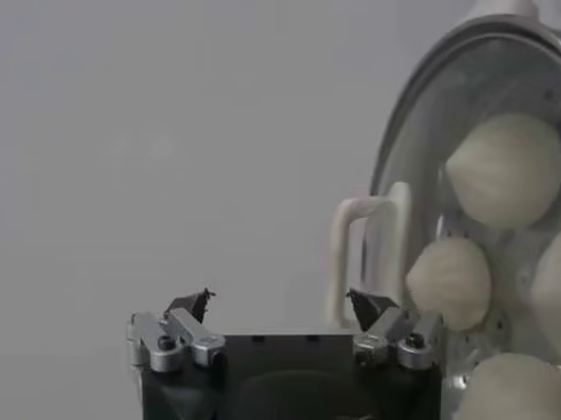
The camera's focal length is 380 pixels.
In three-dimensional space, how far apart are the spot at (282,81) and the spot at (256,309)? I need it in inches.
~13.4 in
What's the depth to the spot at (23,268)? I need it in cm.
Somewhere near 53.1 cm.
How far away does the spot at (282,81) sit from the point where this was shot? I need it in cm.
About 55.9 cm from the camera.
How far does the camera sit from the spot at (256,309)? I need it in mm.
It's about 556 mm away.
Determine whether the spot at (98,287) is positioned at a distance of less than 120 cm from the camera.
Yep
